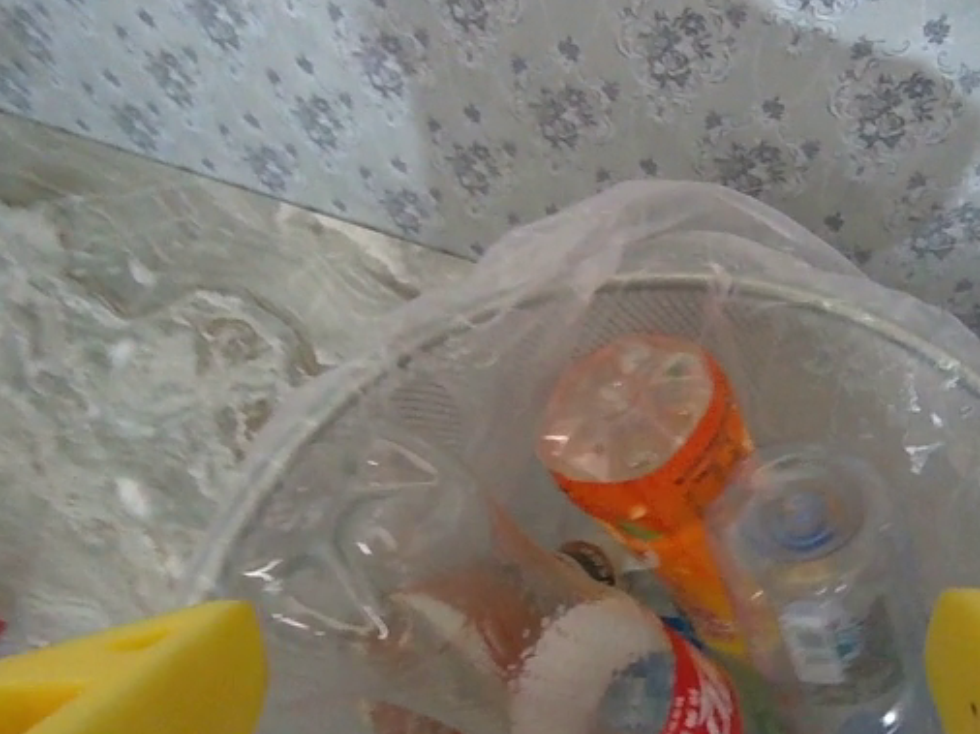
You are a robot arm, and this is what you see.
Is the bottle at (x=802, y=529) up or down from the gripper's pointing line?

down

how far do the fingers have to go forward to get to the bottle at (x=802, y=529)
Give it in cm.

9.0 centimetres

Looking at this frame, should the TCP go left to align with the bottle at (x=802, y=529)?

no

